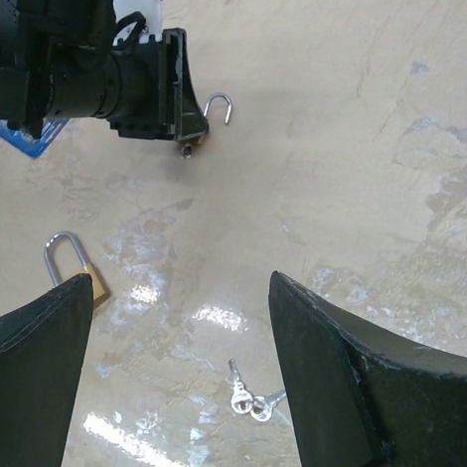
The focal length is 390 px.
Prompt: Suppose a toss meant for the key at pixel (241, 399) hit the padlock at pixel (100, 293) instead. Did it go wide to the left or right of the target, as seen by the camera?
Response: left

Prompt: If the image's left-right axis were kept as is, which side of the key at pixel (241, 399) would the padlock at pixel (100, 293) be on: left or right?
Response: left

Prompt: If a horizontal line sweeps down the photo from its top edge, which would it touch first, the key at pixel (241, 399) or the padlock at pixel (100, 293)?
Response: the padlock

